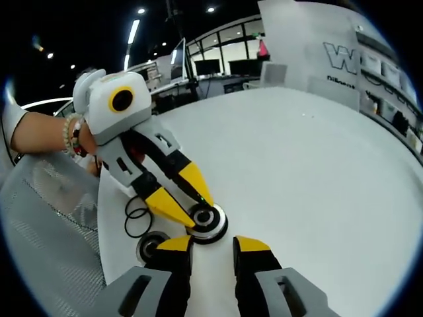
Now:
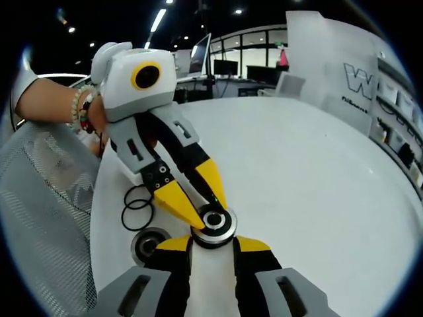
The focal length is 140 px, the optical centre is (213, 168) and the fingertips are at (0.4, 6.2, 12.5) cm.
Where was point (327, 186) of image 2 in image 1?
[317, 168]
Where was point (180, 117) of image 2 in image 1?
[161, 129]
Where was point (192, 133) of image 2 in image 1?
[173, 142]
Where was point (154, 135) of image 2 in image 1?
[140, 150]
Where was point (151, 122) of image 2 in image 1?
[135, 138]
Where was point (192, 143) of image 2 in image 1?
[173, 151]
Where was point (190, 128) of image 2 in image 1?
[171, 137]
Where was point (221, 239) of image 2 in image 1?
[212, 233]
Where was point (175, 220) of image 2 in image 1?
[170, 223]
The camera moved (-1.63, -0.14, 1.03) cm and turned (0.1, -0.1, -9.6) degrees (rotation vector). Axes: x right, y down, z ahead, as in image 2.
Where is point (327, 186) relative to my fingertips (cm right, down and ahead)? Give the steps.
In image 1: (317, 168)
Lens distortion: too large to triangulate
Estimated depth ≈ 17.1 cm
Right of the camera ≈ 18.7 cm
Down from the camera ≈ 2.9 cm
From the fingertips = (right, down, depth) − fingertips = (18.7, 2.9, 17.1) − (0.4, 6.2, 12.5) = (18.3, -3.3, 4.6) cm
Between the fingers? no
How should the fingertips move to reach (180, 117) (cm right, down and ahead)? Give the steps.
In image 1: (161, 129)
Lens distortion: too large to triangulate
Estimated depth ≈ 13.8 cm
Right of the camera ≈ -3.4 cm
Down from the camera ≈ -5.4 cm
From the fingertips = (right, down, depth) − fingertips = (-3.4, -5.4, 13.8) − (0.4, 6.2, 12.5) = (-3.8, -11.6, 1.3) cm
Between the fingers? no
